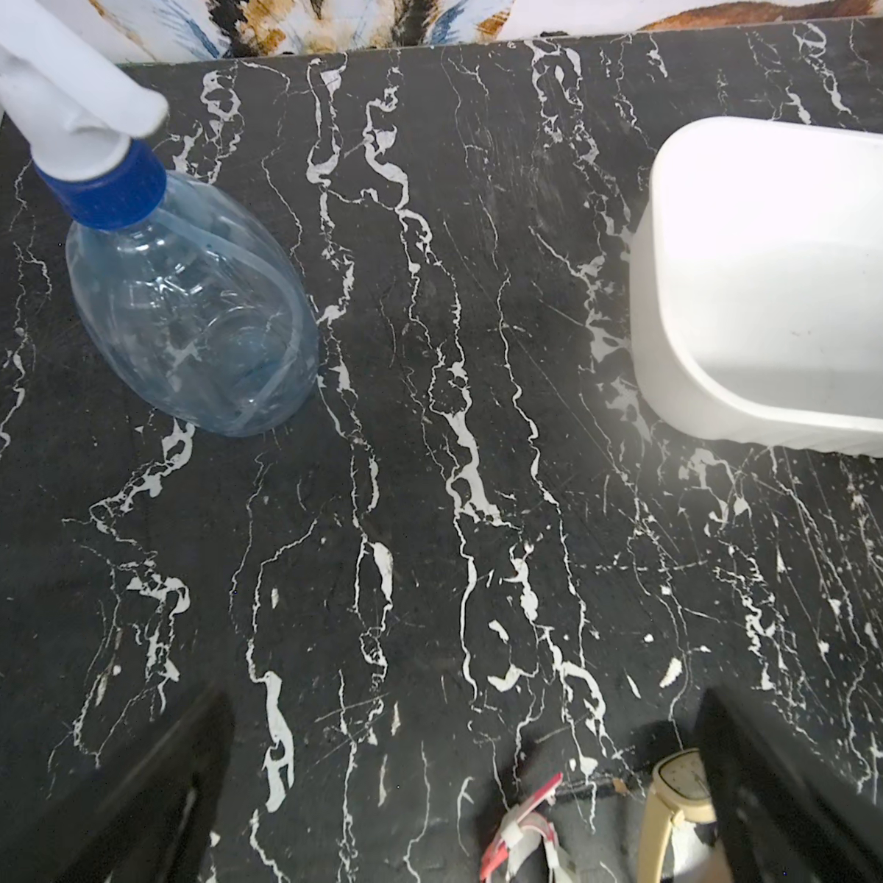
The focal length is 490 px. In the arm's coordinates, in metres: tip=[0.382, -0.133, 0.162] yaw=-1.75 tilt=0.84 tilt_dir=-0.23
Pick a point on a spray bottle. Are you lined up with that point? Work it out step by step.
Spray bottle: at (190, 296)
Where the gripper would land, going straight down: (447, 663)
Offset right in the picture ≈ -0.095 m
Offset up in the picture ≈ 0.117 m
Picture right, in the arm's axes = (cos(yaw), sin(yaw)) = (cos(-1.75), sin(-1.75)) = (-0.178, -0.984)
Picture up, in the arm's axes = (-sin(yaw), cos(yaw)) = (0.984, -0.178)
Move = offset right · picture right + offset up · picture up = -0.095 · (-0.178, -0.984) + 0.117 · (0.984, -0.178) = (0.132, 0.073) m
Goal = tip + move = (0.382, -0.133) + (0.132, 0.073) = (0.514, -0.060) m
Distance to move = √(0.132² + 0.073²) = 0.151 m
Lined up (within 0.02 m)? 0.151 ≥ 0.02, so no
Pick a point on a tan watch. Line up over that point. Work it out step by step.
Tan watch: at (681, 798)
Where the gripper would land, going straight down: (447, 663)
Offset right in the picture ≈ 0.095 m
Offset up in the picture ≈ -0.047 m
Picture right, in the arm's axes = (cos(yaw), sin(yaw)) = (cos(-1.75), sin(-1.75)) = (-0.178, -0.984)
Picture up, in the arm's axes = (-sin(yaw), cos(yaw)) = (0.984, -0.178)
Move = offset right · picture right + offset up · picture up = 0.095 · (-0.178, -0.984) + (-0.047) · (0.984, -0.178) = (-0.063, -0.085) m
Goal = tip + move = (0.382, -0.133) + (-0.063, -0.085) = (0.319, -0.218) m
Distance to move = √((-0.063)² + (-0.085)²) = 0.106 m
Lined up before the move (within 0.02 m)? 0.106 ≥ 0.02, so no
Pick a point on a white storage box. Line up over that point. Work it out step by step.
White storage box: at (881, 299)
Where the gripper would land, going straight down: (447, 663)
Offset right in the picture ≈ 0.266 m
Offset up in the picture ≈ 0.193 m
Picture right, in the arm's axes = (cos(yaw), sin(yaw)) = (cos(-1.75), sin(-1.75)) = (-0.178, -0.984)
Picture up, in the arm's axes = (-sin(yaw), cos(yaw)) = (0.984, -0.178)
Move = offset right · picture right + offset up · picture up = 0.266 · (-0.178, -0.984) + 0.193 · (0.984, -0.178) = (0.143, -0.296) m
Goal = tip + move = (0.382, -0.133) + (0.143, -0.296) = (0.525, -0.429) m
Distance to move = √(0.143² + (-0.296)²) = 0.329 m
Lined up before the move (within 0.02 m)? 0.329 ≥ 0.02, so no
